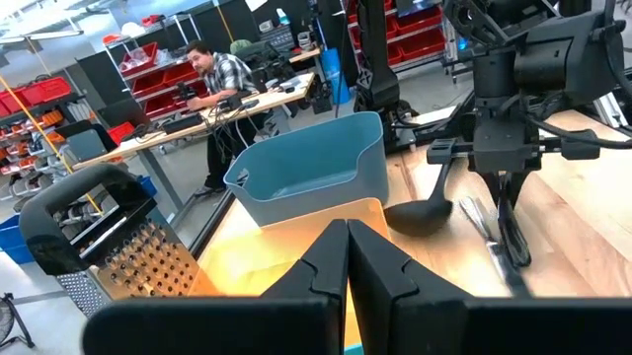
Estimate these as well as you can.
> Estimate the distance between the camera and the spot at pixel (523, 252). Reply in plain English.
35.7 centimetres from the camera.
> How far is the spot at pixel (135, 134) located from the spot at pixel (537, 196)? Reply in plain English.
Straight line: 276.3 centimetres.
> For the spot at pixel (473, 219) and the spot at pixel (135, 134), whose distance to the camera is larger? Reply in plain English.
Farther: the spot at pixel (135, 134)
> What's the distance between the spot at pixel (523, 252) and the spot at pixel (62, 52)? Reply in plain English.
I'd say 555.3 centimetres.
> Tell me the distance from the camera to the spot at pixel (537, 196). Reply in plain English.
The spot at pixel (537, 196) sits about 44.1 centimetres away.
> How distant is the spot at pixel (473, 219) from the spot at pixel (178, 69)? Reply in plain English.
Straight line: 455.3 centimetres.
